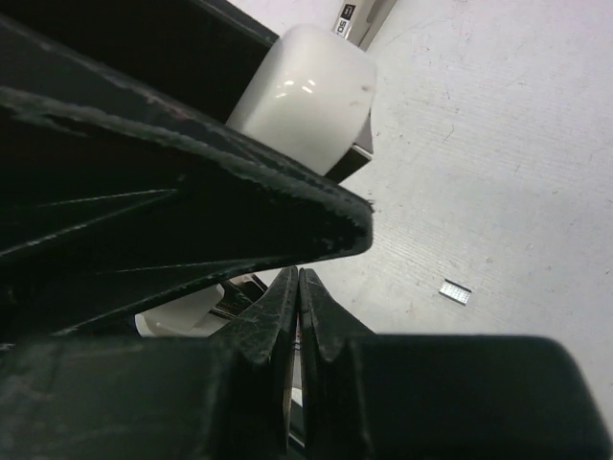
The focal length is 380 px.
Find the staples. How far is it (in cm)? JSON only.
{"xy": [455, 291], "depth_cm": 31.6}
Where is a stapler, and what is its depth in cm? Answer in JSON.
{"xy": [355, 19], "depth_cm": 38.9}
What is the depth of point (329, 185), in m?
0.07
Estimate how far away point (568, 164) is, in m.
0.31
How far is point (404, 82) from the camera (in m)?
0.39
